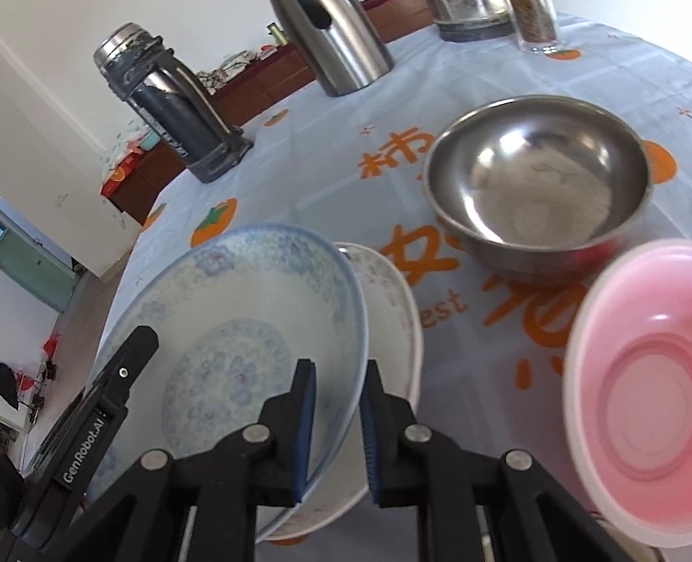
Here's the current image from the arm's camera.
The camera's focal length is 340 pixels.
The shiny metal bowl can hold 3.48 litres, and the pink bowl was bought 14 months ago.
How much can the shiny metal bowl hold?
The shiny metal bowl can hold 3.48 litres.
Give me the range from the camera to the steel bowl at 538,186. Roughly is fine.
162 mm
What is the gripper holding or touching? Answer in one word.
Plate
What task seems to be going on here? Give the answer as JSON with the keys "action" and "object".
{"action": "pick up or place", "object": "plate with a blue floral pattern"}
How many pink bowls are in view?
There is one pink bowl in view.
